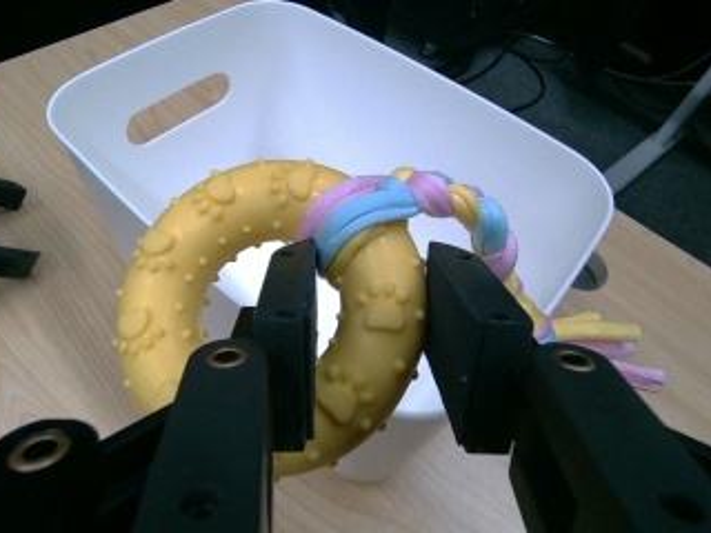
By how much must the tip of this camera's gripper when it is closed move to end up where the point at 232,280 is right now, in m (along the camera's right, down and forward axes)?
(-0.095, 0.004, 0.243)

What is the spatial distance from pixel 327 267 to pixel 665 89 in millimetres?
1996

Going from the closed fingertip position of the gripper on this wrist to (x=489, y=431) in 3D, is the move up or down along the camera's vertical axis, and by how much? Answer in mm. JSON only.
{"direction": "down", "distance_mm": 19}

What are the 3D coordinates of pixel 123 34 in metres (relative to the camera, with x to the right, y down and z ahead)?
(-0.262, -0.262, 0.528)

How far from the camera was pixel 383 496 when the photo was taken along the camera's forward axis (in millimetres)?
287

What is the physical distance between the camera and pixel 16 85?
0.462 meters

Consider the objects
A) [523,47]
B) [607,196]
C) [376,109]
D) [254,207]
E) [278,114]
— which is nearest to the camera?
[254,207]

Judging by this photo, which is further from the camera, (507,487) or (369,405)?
(507,487)

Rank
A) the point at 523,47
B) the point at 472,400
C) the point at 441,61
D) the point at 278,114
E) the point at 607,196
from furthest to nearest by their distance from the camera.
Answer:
the point at 523,47 > the point at 441,61 > the point at 278,114 > the point at 607,196 > the point at 472,400

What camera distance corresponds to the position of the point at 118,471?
0.204 feet

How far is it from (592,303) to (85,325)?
37.7cm

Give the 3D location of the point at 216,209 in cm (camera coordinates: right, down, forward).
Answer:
(-2.9, -1.2, 10.0)

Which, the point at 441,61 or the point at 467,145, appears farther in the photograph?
the point at 441,61

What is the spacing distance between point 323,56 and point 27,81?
0.342 metres

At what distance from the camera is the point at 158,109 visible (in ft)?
1.509

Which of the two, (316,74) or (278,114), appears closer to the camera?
(316,74)

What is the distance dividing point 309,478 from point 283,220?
22.9 centimetres

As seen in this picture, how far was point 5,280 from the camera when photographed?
0.341 meters

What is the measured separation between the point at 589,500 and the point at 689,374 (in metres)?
0.378

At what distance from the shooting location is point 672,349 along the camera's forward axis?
0.367 m

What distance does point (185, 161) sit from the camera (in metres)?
0.344

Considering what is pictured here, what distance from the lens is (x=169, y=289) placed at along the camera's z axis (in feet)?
0.318

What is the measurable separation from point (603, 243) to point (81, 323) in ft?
1.371

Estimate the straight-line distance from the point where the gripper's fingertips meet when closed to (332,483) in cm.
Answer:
21.5

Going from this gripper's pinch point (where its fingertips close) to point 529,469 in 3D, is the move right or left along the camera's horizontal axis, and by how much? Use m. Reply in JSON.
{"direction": "right", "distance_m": 0.021}

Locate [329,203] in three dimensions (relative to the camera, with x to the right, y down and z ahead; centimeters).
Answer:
(-0.5, -1.3, 9.7)

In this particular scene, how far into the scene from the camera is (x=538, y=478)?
66 millimetres
